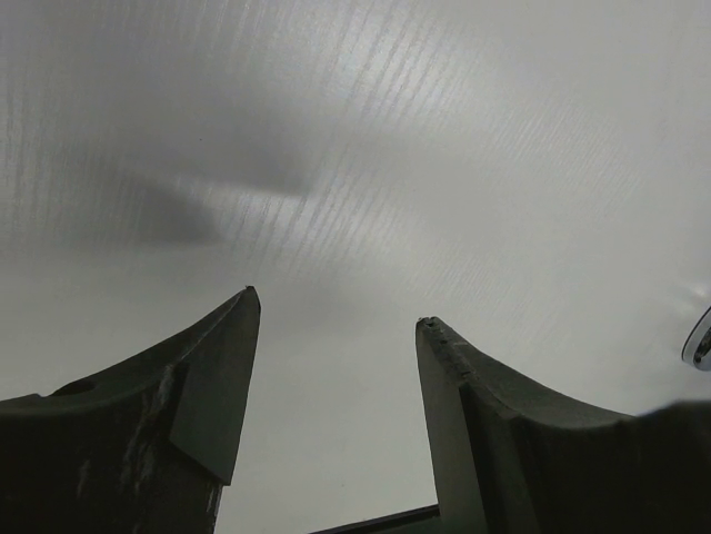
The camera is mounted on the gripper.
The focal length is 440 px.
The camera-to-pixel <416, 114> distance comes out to 172 mm.
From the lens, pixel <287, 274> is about 185 mm away.
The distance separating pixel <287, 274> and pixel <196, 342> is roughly 90 mm.
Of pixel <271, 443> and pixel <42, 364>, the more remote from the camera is pixel <271, 443>.
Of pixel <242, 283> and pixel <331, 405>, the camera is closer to pixel <242, 283>.
